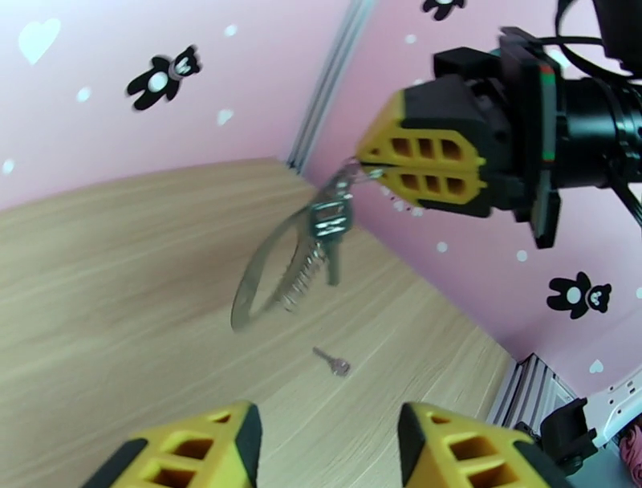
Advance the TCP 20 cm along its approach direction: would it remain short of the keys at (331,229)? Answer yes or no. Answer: no
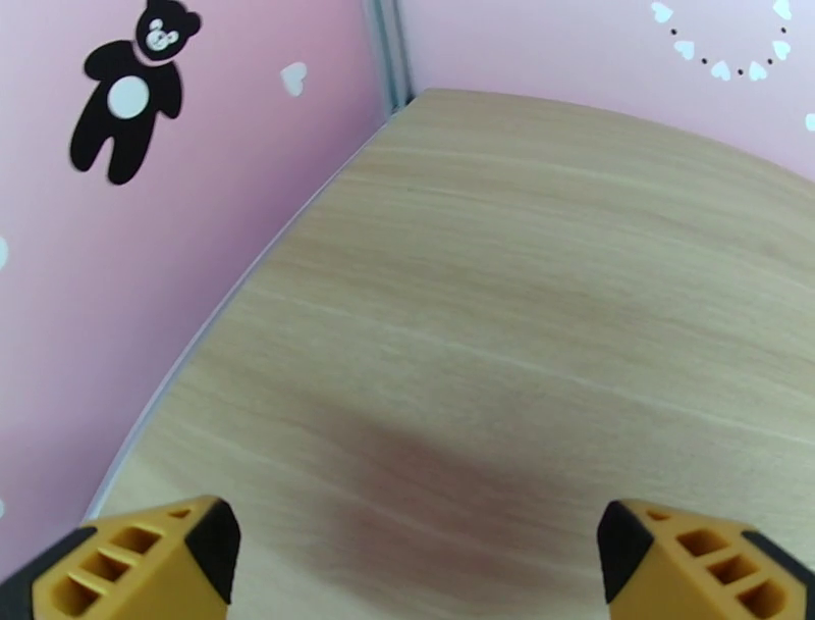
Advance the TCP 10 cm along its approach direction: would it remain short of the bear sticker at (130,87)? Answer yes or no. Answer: yes
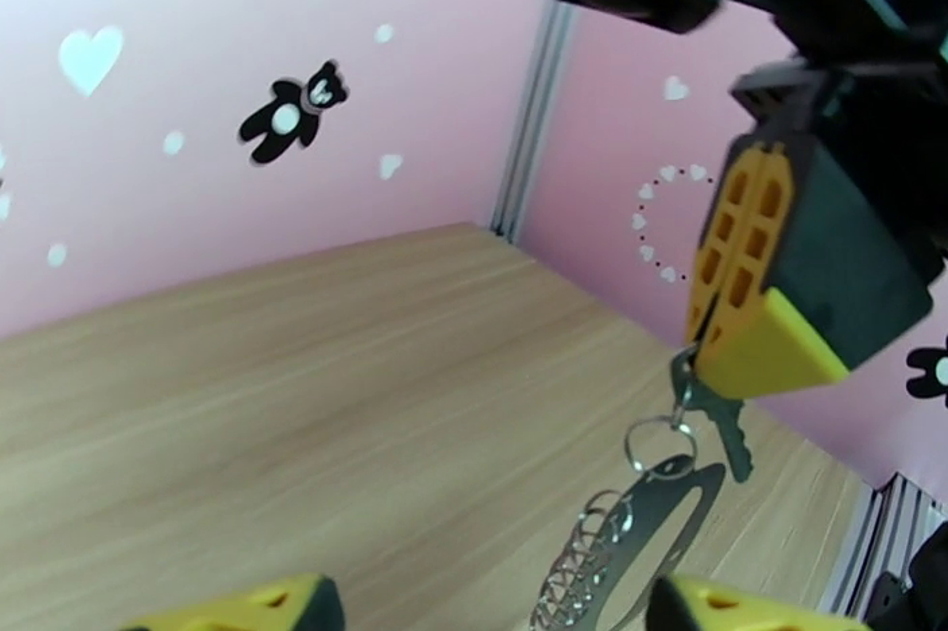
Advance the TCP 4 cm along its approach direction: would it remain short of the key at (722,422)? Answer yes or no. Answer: yes
